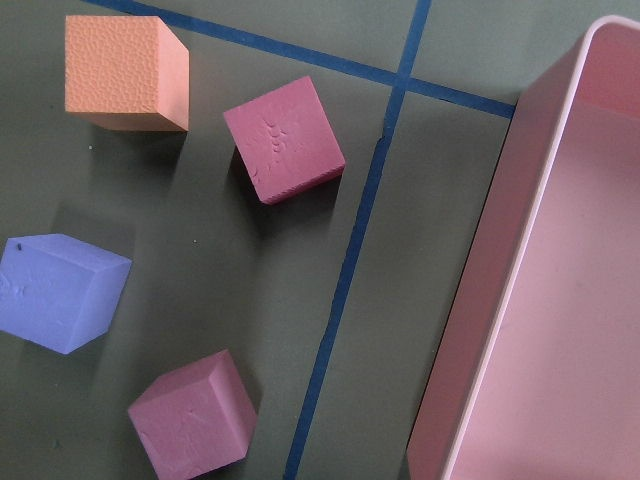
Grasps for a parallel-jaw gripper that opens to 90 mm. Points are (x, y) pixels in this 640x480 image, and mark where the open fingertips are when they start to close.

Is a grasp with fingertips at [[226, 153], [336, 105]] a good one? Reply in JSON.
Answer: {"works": true}

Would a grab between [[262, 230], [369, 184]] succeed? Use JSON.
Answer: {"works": false, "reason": "slips"}

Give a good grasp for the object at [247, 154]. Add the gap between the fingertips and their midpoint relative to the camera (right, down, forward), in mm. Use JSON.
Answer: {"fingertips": [[235, 169], [342, 122]], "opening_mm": 82, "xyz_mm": [-23, -64, 323]}

